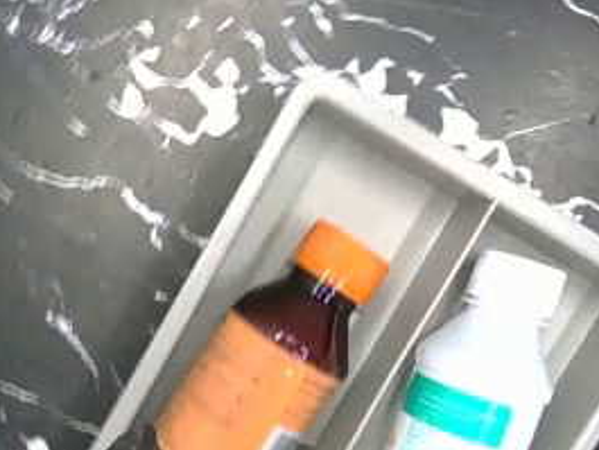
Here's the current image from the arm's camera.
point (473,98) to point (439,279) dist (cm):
6.6
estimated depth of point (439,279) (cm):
29.7
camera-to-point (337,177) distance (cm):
31.2
